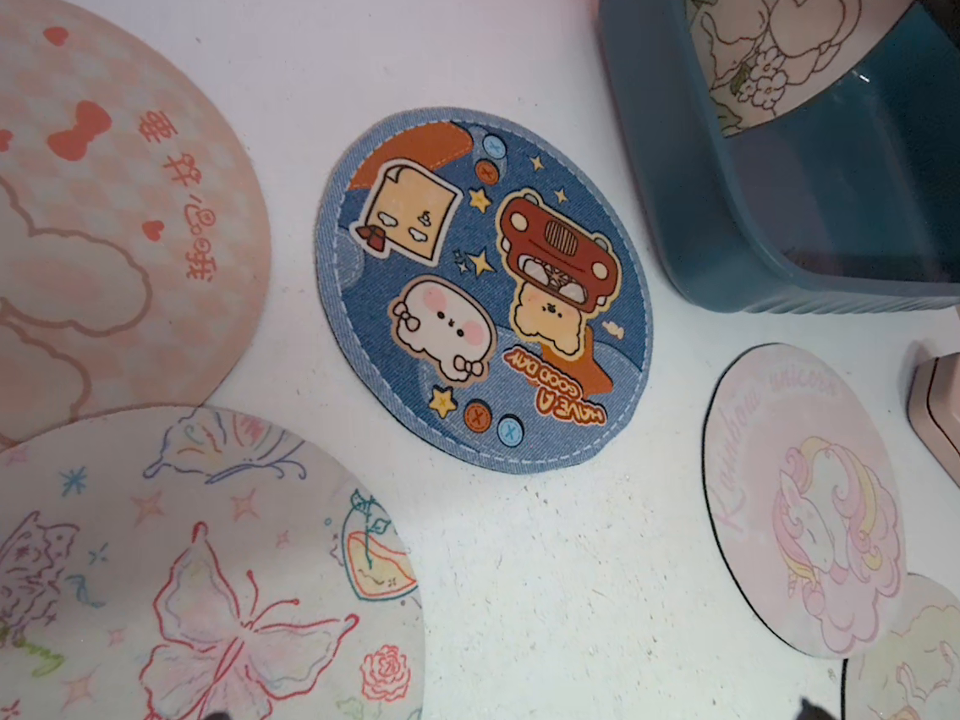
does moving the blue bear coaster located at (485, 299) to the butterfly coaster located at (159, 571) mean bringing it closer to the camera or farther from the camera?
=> closer
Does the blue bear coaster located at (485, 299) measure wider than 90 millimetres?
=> yep
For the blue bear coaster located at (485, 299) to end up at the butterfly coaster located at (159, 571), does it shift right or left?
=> left
